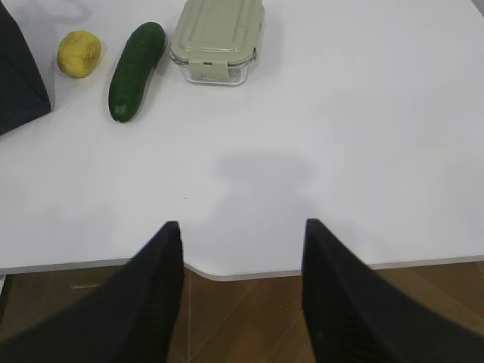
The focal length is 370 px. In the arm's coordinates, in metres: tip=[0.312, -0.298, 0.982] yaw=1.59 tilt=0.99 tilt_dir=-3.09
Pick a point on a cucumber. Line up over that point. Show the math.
Cucumber: pixel (136, 70)
Where the gripper would land: (249, 341)
Offset right in the picture ≈ -0.128 m
Offset up in the picture ≈ 0.301 m
Picture right, in the arm's axes = (cos(yaw), sin(yaw)) = (cos(1.59), sin(1.59)) = (-0.019, 1.000)
Picture up, in the arm's axes = (-sin(yaw), cos(yaw)) = (-1.000, -0.019)
Move = offset right · picture right + offset up · picture up = -0.128 · (-0.019, 1.000) + 0.301 · (-1.000, -0.019) = (-0.299, -0.134) m
New position = tip + move = (0.312, -0.298) + (-0.299, -0.134) = (0.013, -0.432) m
Distance to move = √((-0.299)² + (-0.134)²) = 0.328 m
Lined up to begin with (within 0.02 m)? 0.328 ≥ 0.02, so no
